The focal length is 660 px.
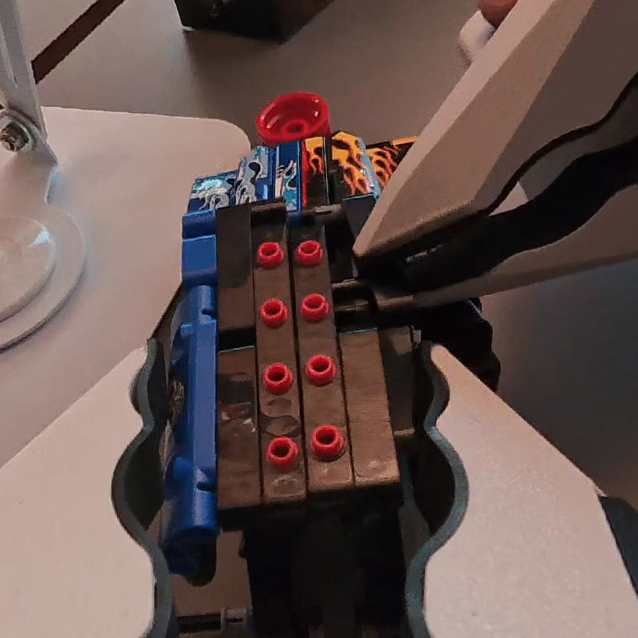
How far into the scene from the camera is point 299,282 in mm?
142

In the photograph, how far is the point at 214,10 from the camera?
372 mm

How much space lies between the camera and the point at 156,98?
0.355 meters

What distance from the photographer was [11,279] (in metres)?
0.270

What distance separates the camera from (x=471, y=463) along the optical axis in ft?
0.316

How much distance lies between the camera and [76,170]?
0.322 meters
